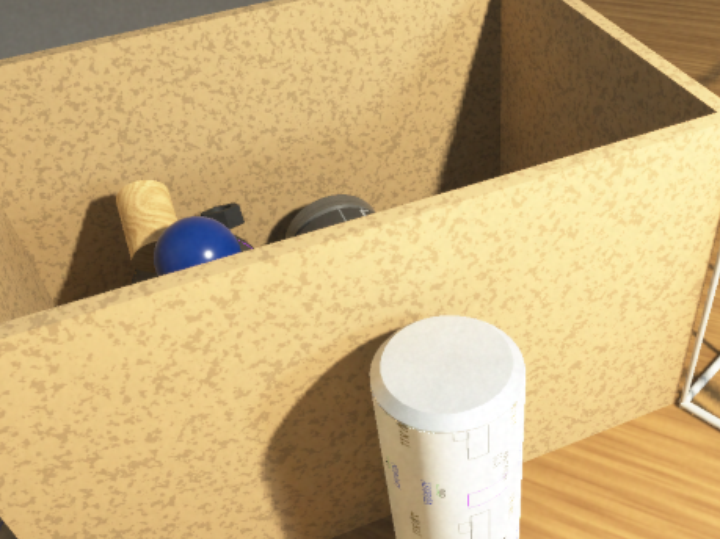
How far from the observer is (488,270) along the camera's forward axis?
29.5 cm

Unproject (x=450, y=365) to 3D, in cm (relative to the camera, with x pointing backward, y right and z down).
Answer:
(-26.2, 3.1, 3.2)

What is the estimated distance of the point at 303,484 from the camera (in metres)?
0.336

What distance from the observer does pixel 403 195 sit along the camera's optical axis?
0.508 metres

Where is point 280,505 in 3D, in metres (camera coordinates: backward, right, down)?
(-0.339, -0.034, 0.102)

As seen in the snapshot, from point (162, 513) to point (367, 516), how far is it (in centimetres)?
9.8

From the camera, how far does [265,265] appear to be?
26.0 centimetres

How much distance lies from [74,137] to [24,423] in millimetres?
195

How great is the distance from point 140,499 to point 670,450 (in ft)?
0.819

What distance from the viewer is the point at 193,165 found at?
44.9 cm

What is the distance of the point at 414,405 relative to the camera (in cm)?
25.1

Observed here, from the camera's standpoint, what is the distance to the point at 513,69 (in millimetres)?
459

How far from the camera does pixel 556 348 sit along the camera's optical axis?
33.8 centimetres

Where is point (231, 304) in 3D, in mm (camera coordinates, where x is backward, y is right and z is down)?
(-265, -42, 12)

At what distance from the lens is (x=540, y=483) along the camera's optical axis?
37.5 centimetres
